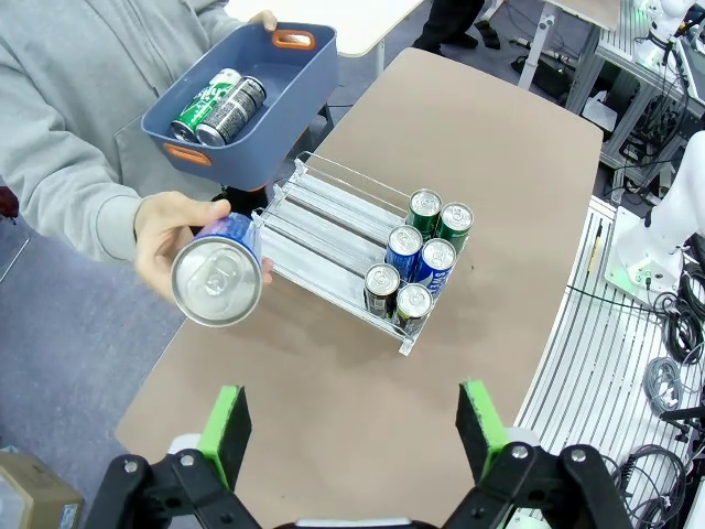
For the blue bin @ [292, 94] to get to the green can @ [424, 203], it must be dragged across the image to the right.
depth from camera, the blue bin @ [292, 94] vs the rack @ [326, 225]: closer
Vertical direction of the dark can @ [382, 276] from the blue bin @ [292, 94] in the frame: down
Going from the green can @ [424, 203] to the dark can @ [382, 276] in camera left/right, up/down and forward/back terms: 6.9 centimetres to the left, 11.3 centimetres down and 3.0 centimetres back.
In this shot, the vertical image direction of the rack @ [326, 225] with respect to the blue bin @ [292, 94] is down.
